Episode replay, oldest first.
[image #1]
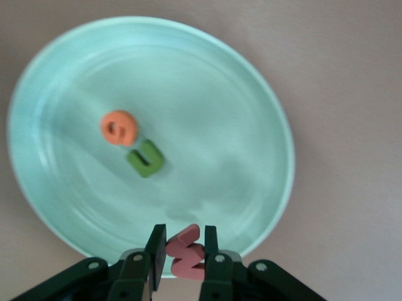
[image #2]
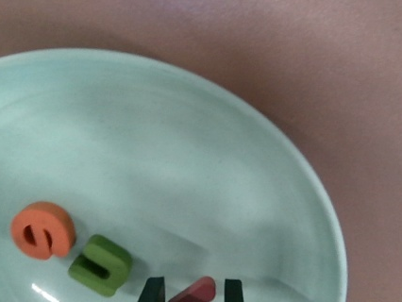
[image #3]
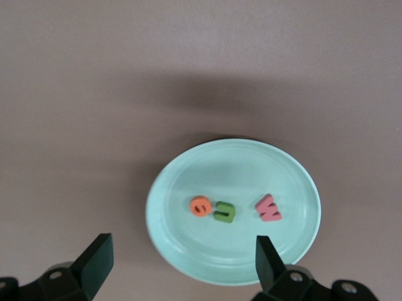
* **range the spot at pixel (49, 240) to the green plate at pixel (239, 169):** 283 mm
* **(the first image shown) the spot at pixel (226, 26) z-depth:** 158 mm
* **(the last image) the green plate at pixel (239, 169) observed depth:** 277 mm
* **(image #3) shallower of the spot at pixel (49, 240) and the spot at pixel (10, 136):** the spot at pixel (10, 136)
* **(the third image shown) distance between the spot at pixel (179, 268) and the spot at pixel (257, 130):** 195 mm
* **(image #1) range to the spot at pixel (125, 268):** 110 mm
